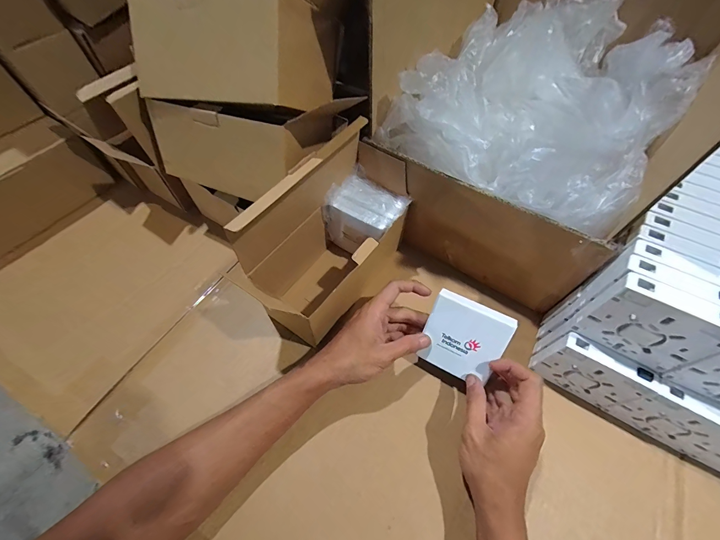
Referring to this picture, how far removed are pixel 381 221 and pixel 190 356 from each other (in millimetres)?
297

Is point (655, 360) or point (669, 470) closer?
point (655, 360)

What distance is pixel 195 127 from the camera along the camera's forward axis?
369 millimetres

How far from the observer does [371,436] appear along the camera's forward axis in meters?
0.350

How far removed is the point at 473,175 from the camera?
0.347 m

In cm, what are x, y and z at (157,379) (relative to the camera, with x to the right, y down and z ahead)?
(-24.6, 13.2, 37.6)

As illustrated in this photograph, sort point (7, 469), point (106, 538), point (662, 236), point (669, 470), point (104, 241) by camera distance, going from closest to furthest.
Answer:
1. point (106, 538)
2. point (662, 236)
3. point (669, 470)
4. point (104, 241)
5. point (7, 469)

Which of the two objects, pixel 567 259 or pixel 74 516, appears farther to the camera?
pixel 567 259

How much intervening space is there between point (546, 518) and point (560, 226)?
0.980 ft

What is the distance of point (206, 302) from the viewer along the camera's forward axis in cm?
43.8

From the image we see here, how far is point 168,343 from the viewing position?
15.99 inches

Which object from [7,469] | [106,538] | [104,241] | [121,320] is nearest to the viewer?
[106,538]

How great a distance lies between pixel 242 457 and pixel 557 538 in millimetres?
322

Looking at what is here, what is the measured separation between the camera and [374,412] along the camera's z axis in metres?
0.362

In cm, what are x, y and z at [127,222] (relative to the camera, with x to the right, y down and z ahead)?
(-38.3, -7.8, 51.2)

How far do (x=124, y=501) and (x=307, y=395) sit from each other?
167 millimetres

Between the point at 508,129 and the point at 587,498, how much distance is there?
0.414 m

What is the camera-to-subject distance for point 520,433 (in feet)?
0.937

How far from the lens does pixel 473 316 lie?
13.38 inches

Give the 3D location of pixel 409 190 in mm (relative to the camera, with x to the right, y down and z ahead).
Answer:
(65, -103, 404)

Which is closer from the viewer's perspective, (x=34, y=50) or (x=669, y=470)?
(x=669, y=470)

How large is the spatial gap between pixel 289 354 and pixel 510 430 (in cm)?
25.9

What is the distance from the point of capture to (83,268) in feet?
1.568
